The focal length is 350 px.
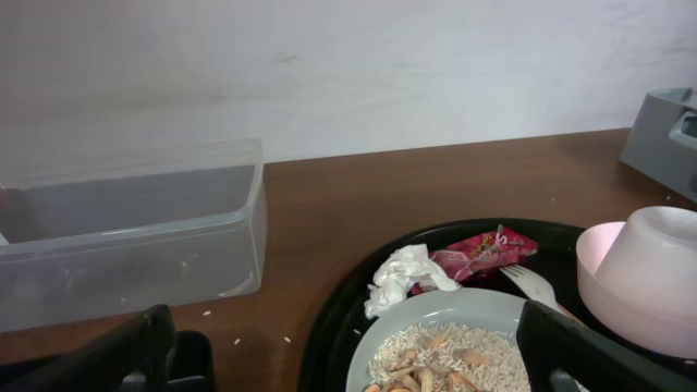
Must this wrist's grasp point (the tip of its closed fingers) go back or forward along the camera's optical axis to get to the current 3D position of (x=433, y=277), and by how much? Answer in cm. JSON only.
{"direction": "forward", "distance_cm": 20.2}

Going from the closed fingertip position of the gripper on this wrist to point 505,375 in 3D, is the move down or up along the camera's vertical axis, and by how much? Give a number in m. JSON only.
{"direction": "down", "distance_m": 0.085}

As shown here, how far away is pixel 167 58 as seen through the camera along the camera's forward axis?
51.8 cm

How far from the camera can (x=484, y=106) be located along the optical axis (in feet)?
2.00

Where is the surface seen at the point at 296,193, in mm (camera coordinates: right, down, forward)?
(-76, -5, 514)

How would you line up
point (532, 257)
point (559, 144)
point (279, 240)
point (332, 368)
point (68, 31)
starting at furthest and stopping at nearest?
point (559, 144) → point (68, 31) → point (279, 240) → point (532, 257) → point (332, 368)

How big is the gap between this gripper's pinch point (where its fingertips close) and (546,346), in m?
0.05

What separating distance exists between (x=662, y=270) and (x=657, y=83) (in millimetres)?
563

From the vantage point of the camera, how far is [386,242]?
0.40m

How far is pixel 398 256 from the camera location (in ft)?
1.01

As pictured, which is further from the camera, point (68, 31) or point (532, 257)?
point (68, 31)

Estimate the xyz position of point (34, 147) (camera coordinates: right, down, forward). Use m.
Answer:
(-0.506, -0.079, 0.562)

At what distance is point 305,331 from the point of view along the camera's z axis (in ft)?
0.98

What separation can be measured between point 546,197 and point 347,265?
28.5cm

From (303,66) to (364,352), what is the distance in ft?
1.43

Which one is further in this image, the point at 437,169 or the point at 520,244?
the point at 437,169

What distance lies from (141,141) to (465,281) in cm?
54.2

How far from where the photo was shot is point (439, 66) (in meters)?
0.57

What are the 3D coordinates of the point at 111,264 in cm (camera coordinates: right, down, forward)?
(-19.4, 5.5, 28.6)

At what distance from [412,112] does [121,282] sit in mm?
479

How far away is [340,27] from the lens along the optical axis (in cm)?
52.4

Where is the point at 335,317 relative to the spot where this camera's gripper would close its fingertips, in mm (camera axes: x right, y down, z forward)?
(-10, 66, 196)

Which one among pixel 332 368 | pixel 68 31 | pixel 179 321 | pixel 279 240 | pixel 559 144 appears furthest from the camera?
pixel 559 144

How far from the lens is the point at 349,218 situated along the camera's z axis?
450 mm

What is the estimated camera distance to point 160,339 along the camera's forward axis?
0.291ft

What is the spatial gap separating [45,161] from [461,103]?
2.296 feet

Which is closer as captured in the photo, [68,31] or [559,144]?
[68,31]
